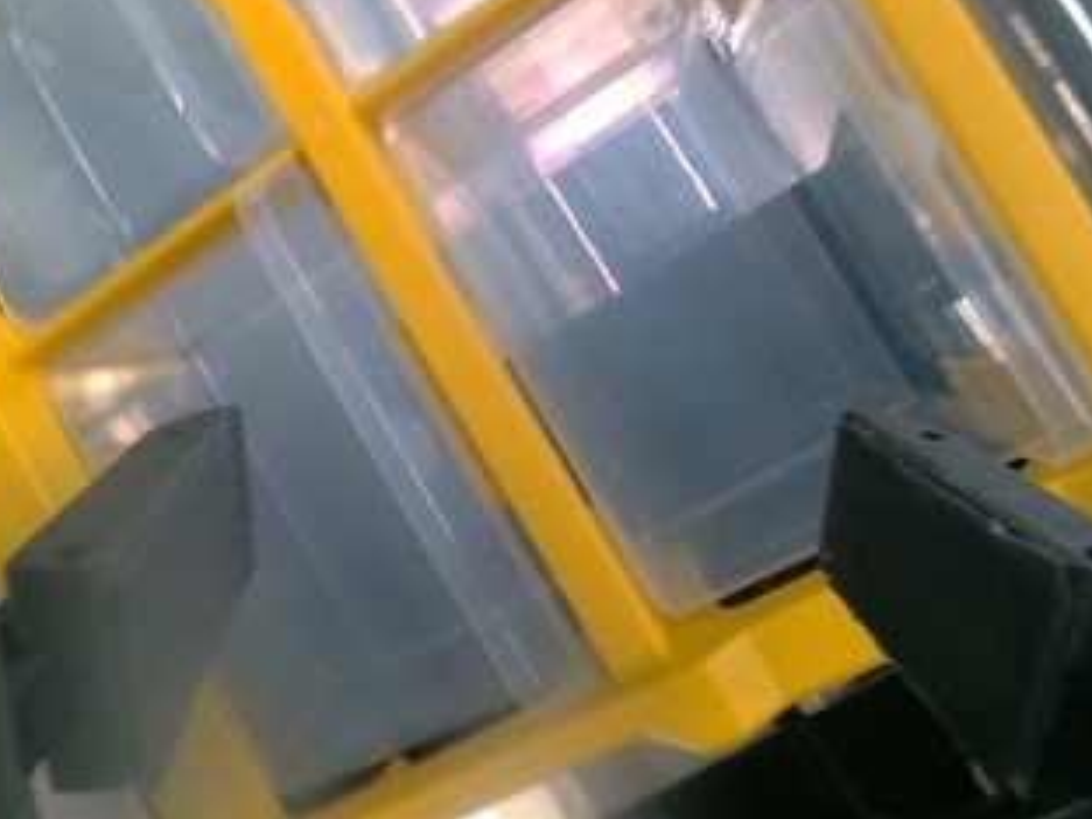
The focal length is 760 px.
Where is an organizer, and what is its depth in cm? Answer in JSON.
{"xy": [740, 271], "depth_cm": 14.2}
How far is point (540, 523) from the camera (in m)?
0.14
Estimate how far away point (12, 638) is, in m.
0.07
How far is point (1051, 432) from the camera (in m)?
0.12
